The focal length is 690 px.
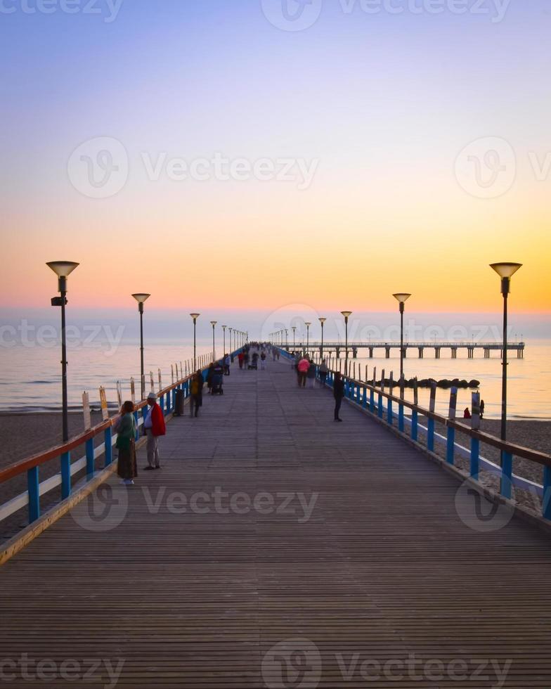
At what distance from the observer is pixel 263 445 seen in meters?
15.4

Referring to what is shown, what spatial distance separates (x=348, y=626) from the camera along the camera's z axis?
214 inches

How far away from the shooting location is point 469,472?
11656 mm

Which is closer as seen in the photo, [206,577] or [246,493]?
[206,577]

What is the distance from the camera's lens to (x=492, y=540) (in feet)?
26.0

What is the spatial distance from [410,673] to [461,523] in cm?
427

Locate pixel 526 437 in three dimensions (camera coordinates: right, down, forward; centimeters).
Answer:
(1151, 428, 3177)

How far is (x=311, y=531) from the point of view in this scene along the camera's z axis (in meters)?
8.30

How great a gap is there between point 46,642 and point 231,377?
35.6 metres

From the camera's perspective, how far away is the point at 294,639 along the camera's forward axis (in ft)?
17.0

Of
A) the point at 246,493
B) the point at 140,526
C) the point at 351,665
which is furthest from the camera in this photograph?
the point at 246,493

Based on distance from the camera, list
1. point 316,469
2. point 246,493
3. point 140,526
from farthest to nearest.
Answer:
point 316,469, point 246,493, point 140,526

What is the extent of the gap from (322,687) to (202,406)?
67.3 feet

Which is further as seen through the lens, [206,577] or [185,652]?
[206,577]

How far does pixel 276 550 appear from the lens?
7.51m

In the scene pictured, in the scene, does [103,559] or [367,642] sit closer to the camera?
[367,642]

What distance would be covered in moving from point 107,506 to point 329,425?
10322 mm

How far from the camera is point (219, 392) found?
2909 cm

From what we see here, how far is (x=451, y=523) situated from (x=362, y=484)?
2.66 metres

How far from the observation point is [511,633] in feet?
17.4

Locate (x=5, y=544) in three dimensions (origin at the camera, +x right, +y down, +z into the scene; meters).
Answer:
(-2.81, 2.08, 7.20)

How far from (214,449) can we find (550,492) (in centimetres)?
821

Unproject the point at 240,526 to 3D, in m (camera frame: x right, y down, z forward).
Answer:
(-0.43, 2.23, 8.45)
